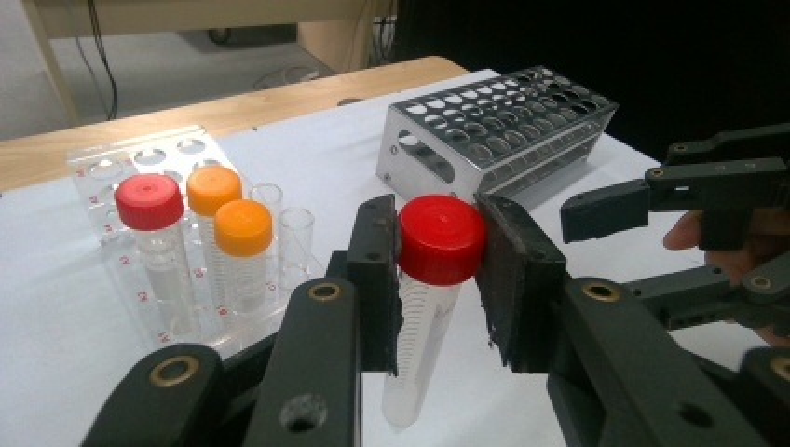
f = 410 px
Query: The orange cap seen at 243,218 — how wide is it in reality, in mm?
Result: 19 mm
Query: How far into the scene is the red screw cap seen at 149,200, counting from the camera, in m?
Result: 0.139 m
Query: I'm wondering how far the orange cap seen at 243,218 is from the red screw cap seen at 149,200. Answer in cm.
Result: 3.1 cm
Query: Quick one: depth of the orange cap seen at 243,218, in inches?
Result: 5.9 in
